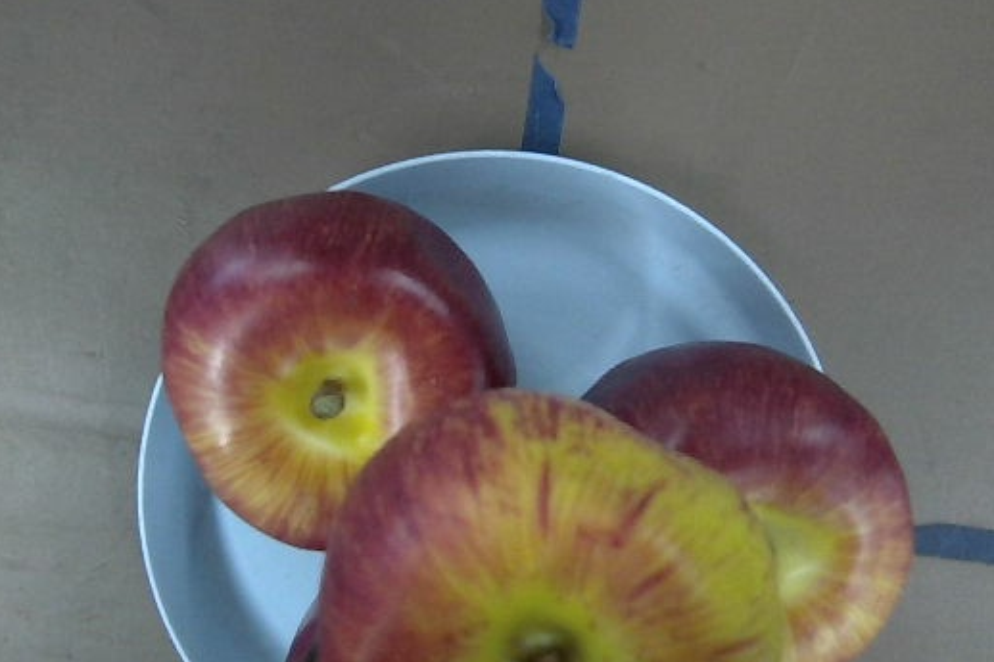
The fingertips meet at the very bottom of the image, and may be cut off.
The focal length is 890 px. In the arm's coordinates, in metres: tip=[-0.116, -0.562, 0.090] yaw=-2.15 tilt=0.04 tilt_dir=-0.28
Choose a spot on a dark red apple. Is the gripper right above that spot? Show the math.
Dark red apple: at (327, 317)
Where the gripper would land: (501, 511)
Gap right in the picture ≈ -0.036 m
Gap up in the picture ≈ 0.060 m
Picture right, in the arm's axes = (cos(yaw), sin(yaw)) = (cos(-2.15), sin(-2.15)) = (-0.547, -0.837)
Picture up, in the arm's axes = (-sin(yaw), cos(yaw)) = (0.837, -0.547)
Move = gap right × picture right + gap up × picture up = -0.036 × (-0.547, -0.837) + 0.060 × (0.837, -0.547) = (0.070, -0.003) m
Goal = tip + move = (-0.116, -0.562) + (0.070, -0.003) = (-0.046, -0.565) m
Length of the move = √(0.070² + (-0.003)²) = 0.070 m
Lined up (within 0.02 m)? 0.070 ≥ 0.02, so no
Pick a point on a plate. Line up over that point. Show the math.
Plate: at (599, 267)
Where the gripper would land: (501, 511)
Gap right in the picture ≈ 0.026 m
Gap up in the picture ≈ 0.068 m
Picture right, in the arm's axes = (cos(yaw), sin(yaw)) = (cos(-2.15), sin(-2.15)) = (-0.547, -0.837)
Picture up, in the arm's axes = (-sin(yaw), cos(yaw)) = (0.837, -0.547)
Move = gap right × picture right + gap up × picture up = 0.026 × (-0.547, -0.837) + 0.068 × (0.837, -0.547) = (0.043, -0.059) m
Goal = tip + move = (-0.116, -0.562) + (0.043, -0.059) = (-0.073, -0.621) m
Length of the move = √(0.043² + (-0.059)²) = 0.073 m
Lined up before moving (within 0.02 m)? 0.073 ≥ 0.02, so no
